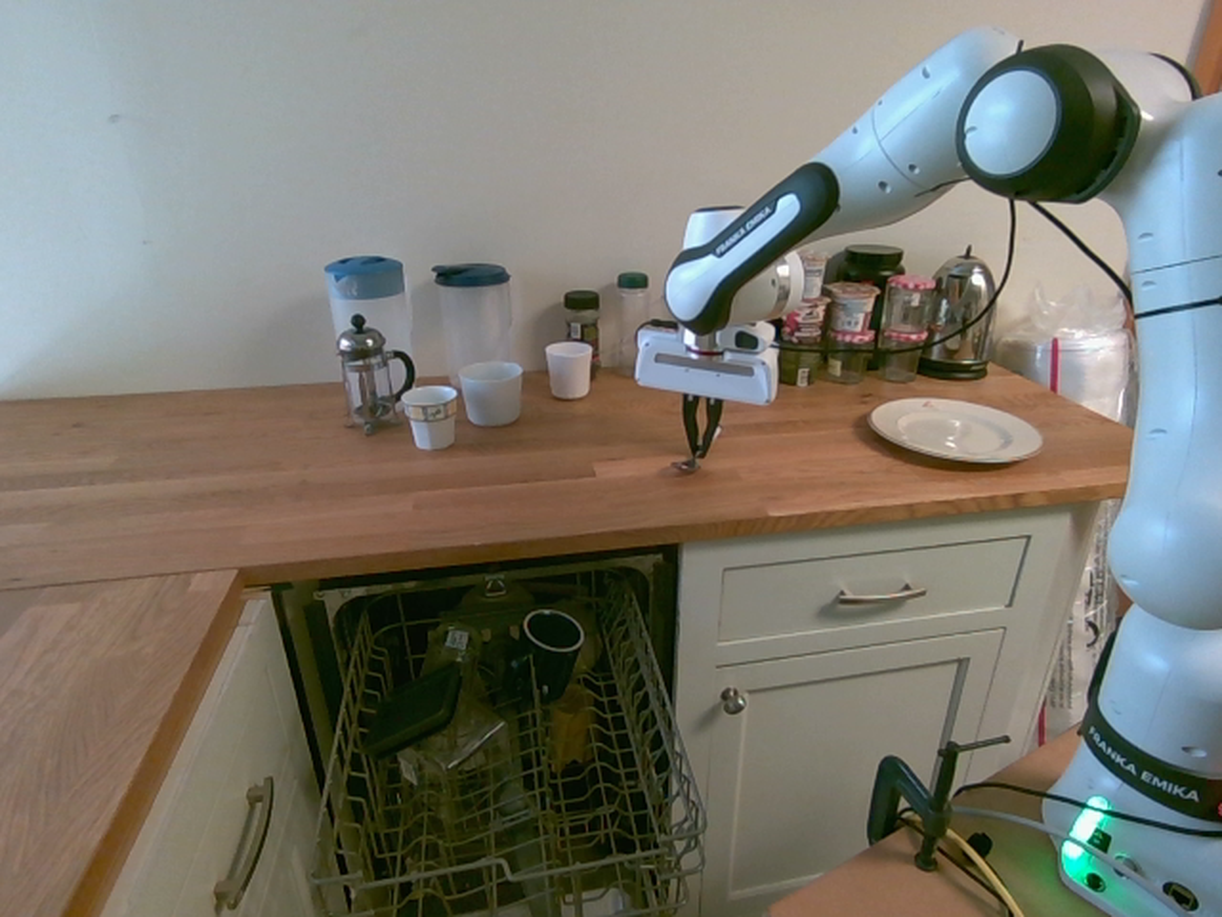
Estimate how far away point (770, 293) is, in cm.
89.4
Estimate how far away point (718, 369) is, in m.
1.049
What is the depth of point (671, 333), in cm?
106.6
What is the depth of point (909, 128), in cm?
67.1
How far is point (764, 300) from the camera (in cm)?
89.4
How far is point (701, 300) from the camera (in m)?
0.858
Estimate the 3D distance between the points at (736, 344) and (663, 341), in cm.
10.8
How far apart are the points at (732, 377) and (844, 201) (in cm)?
34.5
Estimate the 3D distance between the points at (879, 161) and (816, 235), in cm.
8.9
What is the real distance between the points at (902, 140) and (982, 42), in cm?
9.0
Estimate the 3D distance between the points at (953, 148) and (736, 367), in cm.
42.3
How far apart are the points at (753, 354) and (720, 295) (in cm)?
18.5
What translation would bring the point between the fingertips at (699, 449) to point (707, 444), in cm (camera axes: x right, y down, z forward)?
0.9, -0.8, -2.2
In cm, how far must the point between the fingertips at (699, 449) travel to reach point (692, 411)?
6.6
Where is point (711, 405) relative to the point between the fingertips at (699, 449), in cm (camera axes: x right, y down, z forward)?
1.0, -6.1, -4.9
